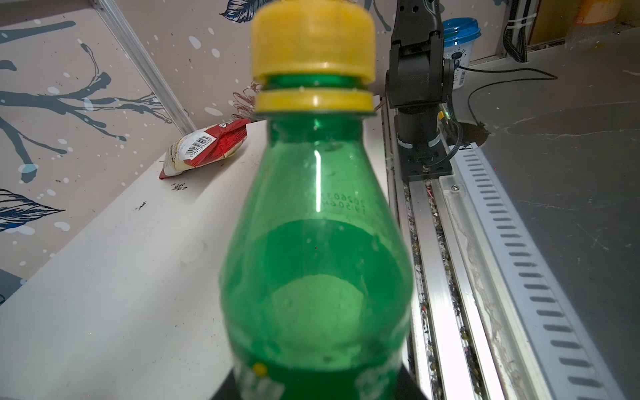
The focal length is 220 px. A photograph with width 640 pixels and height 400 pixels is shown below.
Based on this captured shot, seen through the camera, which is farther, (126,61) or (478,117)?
(126,61)

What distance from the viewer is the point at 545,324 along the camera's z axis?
7.51 inches

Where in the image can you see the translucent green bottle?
(317, 242)

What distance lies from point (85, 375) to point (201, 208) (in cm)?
26.3

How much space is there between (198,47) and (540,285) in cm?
87.2

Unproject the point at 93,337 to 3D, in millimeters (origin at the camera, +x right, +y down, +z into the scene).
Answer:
(-311, 184, 310)

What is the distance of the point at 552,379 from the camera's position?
0.17 metres

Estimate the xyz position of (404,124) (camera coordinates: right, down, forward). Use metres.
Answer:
(0.142, -0.110, 0.373)

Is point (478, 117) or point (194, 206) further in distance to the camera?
point (194, 206)

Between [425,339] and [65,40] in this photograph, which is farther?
[65,40]

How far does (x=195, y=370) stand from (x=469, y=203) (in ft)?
1.22

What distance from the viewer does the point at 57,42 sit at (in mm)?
555

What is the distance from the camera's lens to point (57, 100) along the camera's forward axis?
548 mm

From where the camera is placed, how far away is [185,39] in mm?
658

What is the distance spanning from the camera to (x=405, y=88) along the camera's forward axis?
1.025 feet

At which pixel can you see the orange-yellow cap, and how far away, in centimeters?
(313, 42), 4.4 centimeters

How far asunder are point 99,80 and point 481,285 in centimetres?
95.8

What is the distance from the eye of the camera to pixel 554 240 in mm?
233

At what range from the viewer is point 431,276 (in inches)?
9.69
